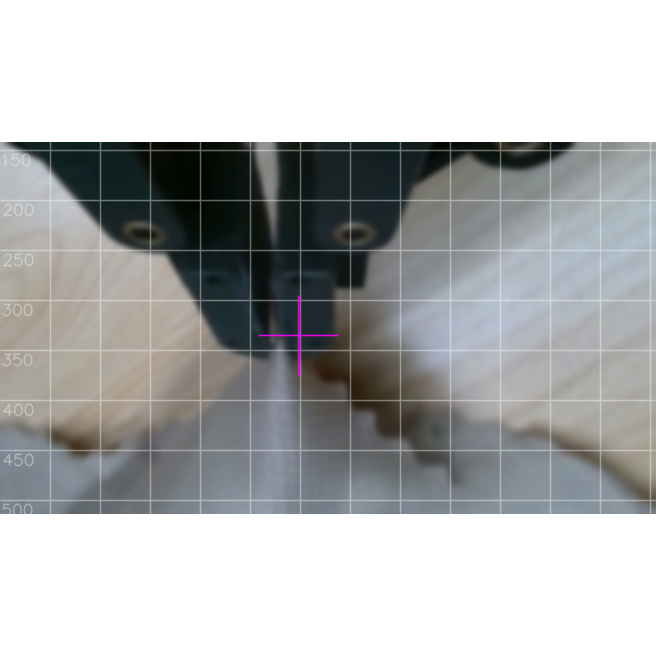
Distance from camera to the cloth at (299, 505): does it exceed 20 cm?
Nope.
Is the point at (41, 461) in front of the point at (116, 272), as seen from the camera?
Nope.
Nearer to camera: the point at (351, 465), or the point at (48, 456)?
The point at (351, 465) sits closer.
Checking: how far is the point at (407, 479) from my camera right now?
14.6 cm or so.
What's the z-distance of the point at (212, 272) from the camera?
Estimated at 7.9 cm.
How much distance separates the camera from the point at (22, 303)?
Its depth is about 17.1 cm.
